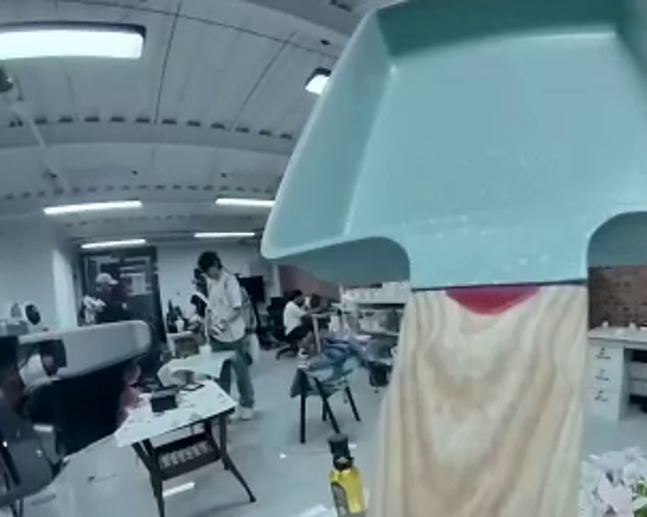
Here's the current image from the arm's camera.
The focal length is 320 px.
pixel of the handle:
(470, 466)
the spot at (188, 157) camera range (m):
4.33
